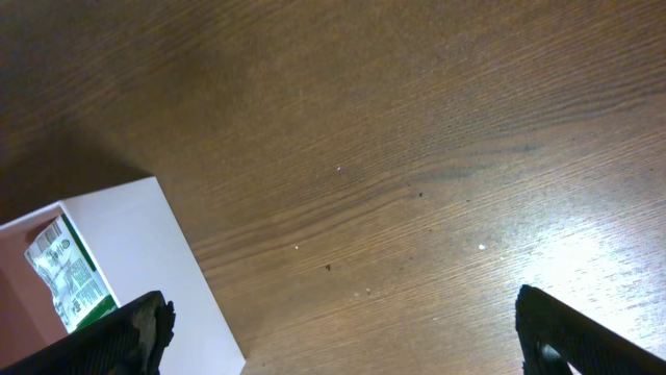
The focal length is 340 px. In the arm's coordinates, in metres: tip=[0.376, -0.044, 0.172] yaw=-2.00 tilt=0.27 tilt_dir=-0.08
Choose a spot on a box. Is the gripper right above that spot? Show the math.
Box: pixel (121, 217)
Where the gripper would land: (352, 190)
Offset right in the picture: about -0.159 m
Offset up in the picture: about -0.011 m
Picture right, in the arm's axes = (cos(yaw), sin(yaw)) = (cos(-2.00), sin(-2.00)) = (-0.416, -0.909)
Picture up, in the arm's axes = (-sin(yaw), cos(yaw)) = (0.909, -0.416)
Move = offset right * picture right + offset up * picture up = -0.159 * (-0.416, -0.909) + (-0.011) * (0.909, -0.416) = (0.056, 0.149) m
Target = tip + move = (0.376, -0.044) + (0.056, 0.149) = (0.432, 0.105) m
Length of the move = sqrt(0.056^2 + 0.149^2) = 0.159 m
Lined up (within 0.02 m)? 0.159 >= 0.02, so no
